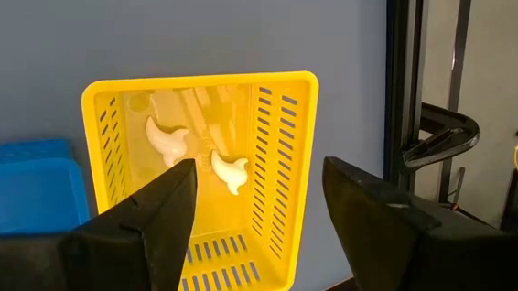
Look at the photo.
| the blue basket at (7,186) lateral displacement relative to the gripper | left: 0.142 m |
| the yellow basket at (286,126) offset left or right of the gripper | right: 0.024 m |
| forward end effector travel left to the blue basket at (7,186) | 0.054 m |
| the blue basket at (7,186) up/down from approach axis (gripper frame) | down: 0.040 m |
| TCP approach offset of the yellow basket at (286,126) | 0.072 m |
